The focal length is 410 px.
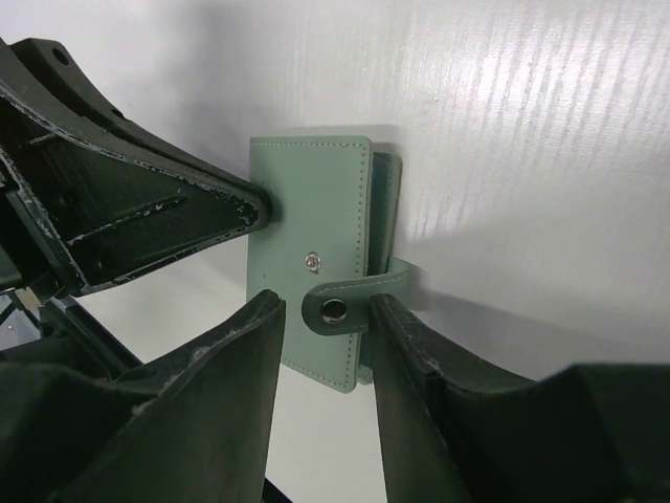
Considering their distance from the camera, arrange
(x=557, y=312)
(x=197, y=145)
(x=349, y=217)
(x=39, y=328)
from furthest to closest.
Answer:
(x=39, y=328), (x=197, y=145), (x=349, y=217), (x=557, y=312)

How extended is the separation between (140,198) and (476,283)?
0.458ft

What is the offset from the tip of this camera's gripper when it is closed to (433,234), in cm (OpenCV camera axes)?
(4.1, -2.4, 1.1)

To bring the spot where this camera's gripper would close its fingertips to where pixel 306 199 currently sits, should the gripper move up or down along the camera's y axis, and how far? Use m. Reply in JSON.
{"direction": "up", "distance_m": 0.039}

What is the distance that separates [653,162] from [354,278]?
0.345 feet

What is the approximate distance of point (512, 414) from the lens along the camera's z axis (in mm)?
40

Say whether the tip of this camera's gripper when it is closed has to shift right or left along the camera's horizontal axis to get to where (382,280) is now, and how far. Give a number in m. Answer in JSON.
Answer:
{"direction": "right", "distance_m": 0.020}

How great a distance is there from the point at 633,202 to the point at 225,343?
0.123m

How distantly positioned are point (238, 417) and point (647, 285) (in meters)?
0.125

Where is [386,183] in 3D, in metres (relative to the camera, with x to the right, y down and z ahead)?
(0.020, -0.025, 0.162)

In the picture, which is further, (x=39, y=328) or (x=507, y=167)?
(x=39, y=328)

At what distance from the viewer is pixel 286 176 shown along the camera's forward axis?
180 millimetres

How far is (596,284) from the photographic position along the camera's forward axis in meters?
0.130

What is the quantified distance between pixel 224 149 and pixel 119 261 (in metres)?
0.087

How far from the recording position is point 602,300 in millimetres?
130

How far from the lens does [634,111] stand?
0.116 meters

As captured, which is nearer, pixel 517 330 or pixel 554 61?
pixel 554 61

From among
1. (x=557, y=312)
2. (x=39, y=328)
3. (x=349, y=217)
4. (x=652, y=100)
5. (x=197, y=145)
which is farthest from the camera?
(x=39, y=328)

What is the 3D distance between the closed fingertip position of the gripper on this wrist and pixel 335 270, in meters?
0.023

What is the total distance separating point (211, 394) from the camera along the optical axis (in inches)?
2.47

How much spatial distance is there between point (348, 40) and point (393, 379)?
0.138 m

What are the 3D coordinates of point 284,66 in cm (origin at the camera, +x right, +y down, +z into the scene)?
(-2.5, -8.5, 18.9)

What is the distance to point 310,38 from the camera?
0.177 metres

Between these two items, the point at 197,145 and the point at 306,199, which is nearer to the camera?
the point at 306,199

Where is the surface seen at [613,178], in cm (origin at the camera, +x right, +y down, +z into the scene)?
(8.5, -2.1, 12.2)

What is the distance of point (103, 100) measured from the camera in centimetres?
18.0

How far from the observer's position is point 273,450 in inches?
9.75
